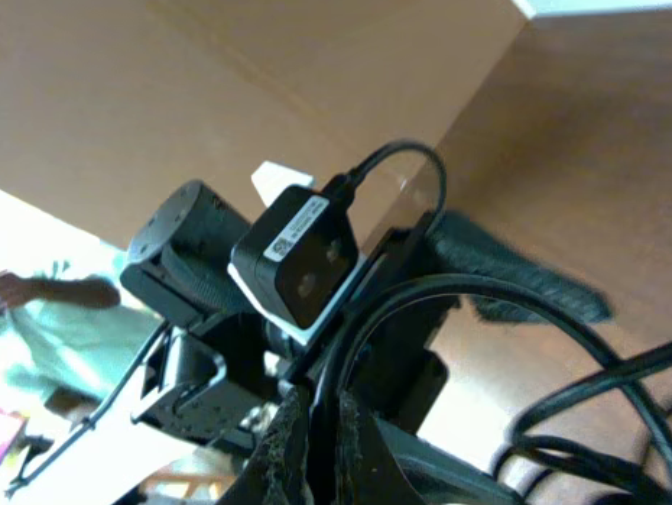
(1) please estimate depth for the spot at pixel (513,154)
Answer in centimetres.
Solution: 78.9
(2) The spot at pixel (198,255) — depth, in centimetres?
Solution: 24.2
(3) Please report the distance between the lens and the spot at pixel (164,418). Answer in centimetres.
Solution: 29.0
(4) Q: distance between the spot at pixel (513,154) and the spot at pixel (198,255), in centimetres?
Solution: 68.1
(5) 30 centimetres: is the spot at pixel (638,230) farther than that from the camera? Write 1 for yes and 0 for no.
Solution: 1
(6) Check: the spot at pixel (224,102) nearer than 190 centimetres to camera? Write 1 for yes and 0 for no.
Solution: 1
